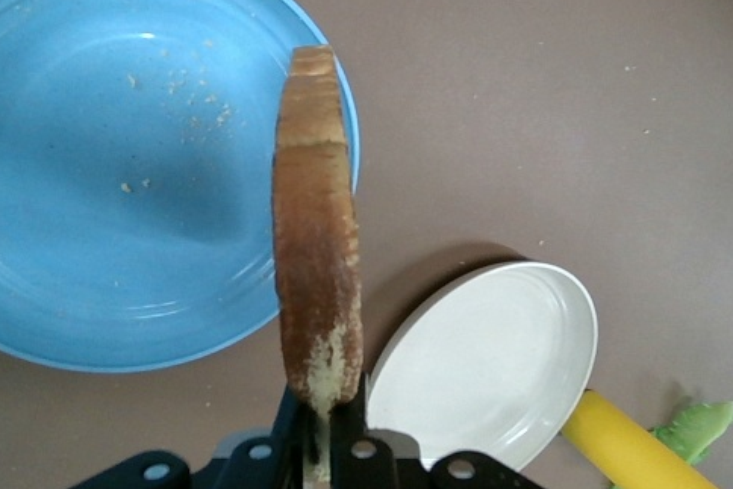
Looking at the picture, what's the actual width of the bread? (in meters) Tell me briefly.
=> A grasp on the bread requires a jaw opening of about 0.017 metres.
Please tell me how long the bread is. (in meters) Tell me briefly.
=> The longest side of the bread is approximately 0.102 metres.
